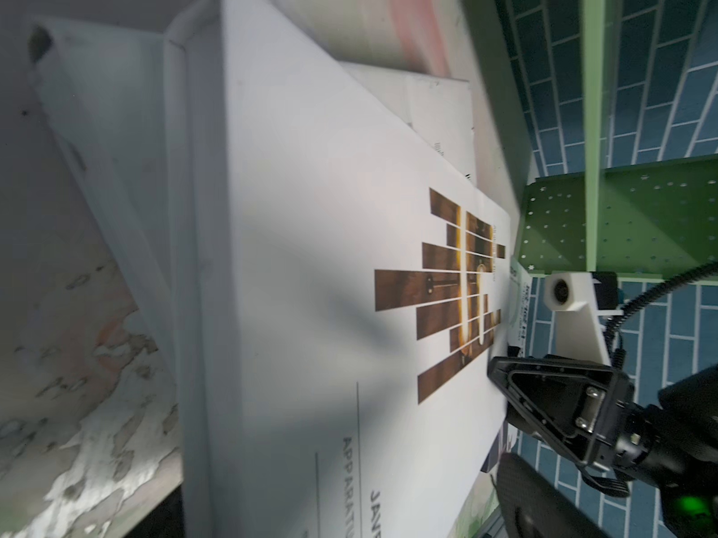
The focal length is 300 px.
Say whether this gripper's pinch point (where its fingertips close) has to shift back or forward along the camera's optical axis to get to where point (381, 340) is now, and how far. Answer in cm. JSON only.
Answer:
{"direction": "forward", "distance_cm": 2.2}

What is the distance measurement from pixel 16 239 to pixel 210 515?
97mm

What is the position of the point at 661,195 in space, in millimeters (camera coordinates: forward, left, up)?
(498, -490, 109)

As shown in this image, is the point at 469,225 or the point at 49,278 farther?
the point at 469,225

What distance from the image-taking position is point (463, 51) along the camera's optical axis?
0.35 m

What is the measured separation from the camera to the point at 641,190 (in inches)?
20.30

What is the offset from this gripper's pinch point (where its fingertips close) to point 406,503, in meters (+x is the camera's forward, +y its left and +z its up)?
(0.035, -0.022, -0.038)

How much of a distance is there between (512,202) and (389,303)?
20.67 inches

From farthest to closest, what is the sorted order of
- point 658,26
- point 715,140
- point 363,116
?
point 715,140, point 658,26, point 363,116

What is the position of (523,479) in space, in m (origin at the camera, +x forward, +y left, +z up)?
(0.074, -0.043, -0.051)

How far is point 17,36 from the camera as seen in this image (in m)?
0.10

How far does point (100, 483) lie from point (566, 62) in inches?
27.89

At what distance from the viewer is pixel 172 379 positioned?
0.12 m

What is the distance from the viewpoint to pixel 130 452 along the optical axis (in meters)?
0.11

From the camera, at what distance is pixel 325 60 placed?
0.296ft

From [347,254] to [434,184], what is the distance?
3.34 inches

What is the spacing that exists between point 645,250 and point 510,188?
0.22 metres

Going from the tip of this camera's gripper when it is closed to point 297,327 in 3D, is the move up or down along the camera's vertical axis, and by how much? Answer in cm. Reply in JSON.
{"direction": "up", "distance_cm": 4.4}

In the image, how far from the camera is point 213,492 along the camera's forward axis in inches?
2.59

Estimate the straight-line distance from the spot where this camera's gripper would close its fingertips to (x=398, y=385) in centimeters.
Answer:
3.8

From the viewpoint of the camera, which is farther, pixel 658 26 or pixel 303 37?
pixel 658 26

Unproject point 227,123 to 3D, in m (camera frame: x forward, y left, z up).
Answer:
(0.066, 0.027, 0.028)

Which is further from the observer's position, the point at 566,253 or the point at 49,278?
the point at 566,253

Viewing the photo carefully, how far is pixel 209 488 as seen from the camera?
0.217 ft

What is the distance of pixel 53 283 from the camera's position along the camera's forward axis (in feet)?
0.33

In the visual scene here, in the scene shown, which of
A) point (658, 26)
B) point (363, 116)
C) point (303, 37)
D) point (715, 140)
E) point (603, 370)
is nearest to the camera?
point (303, 37)
